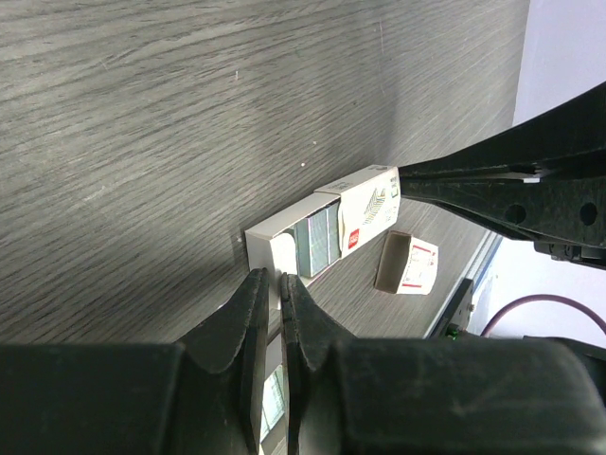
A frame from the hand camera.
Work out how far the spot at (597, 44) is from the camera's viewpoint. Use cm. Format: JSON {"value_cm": 48.6}
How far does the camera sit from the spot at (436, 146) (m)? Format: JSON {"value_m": 0.306}
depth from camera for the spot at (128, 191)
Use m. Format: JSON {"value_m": 0.106}
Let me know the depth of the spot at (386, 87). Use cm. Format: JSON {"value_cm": 22.1}
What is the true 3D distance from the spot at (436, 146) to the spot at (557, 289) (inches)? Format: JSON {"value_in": 19.1}
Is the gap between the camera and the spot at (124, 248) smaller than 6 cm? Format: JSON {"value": false}
